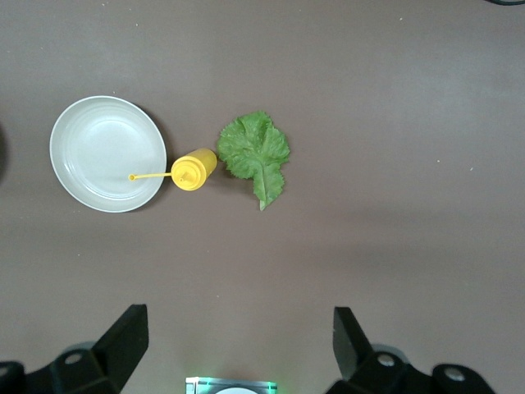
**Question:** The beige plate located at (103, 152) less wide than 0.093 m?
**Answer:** No

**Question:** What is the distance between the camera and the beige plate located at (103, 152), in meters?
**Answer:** It's roughly 0.555 m from the lens.

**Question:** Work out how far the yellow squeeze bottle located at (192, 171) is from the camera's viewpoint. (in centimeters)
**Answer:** Depth: 41.8 cm.

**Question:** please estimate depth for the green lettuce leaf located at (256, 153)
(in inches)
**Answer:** Looks like 21.8 in.

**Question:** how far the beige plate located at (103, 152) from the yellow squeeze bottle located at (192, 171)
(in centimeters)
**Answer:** About 23.7 cm apart.

